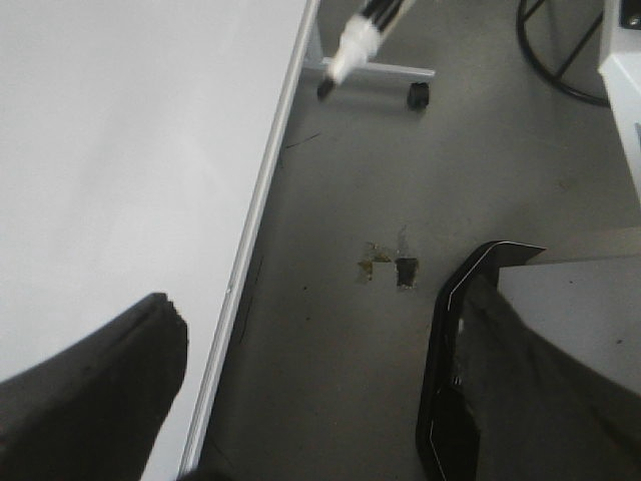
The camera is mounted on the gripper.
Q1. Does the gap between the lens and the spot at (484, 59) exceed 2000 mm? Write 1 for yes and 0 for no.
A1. 0

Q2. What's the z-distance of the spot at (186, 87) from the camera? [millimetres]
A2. It's 408 mm away.

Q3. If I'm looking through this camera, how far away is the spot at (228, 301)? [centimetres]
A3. Looks like 44.4 cm.

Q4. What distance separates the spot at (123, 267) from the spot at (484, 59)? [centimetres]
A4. That's roughly 108.5 cm.

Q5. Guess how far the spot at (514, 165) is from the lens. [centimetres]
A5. The camera is 111.9 cm from the spot at (514, 165).

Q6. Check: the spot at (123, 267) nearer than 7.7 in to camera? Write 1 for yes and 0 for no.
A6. 0

